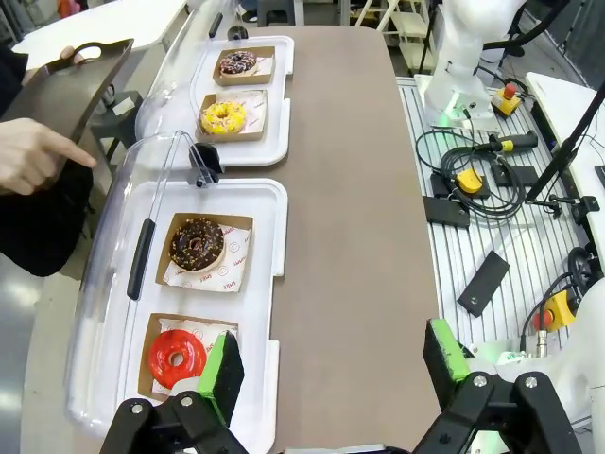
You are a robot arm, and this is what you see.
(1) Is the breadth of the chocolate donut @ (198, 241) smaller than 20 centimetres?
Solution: Yes
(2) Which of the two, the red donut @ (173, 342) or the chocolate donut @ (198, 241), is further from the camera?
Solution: The chocolate donut, it's more distant.
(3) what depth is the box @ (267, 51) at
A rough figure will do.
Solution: 79 centimetres.
